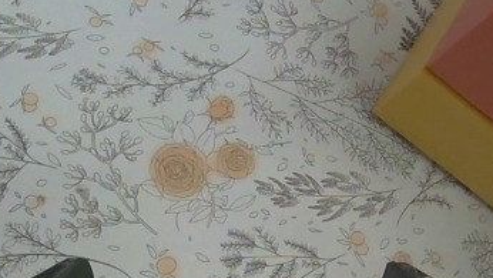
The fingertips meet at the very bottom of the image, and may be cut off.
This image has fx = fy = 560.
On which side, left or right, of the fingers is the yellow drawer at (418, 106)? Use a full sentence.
Relative to the end effector, the yellow drawer falls on the right.

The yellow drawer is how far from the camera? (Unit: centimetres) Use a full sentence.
The estimated depth of the yellow drawer from the camera is 38.1 centimeters.

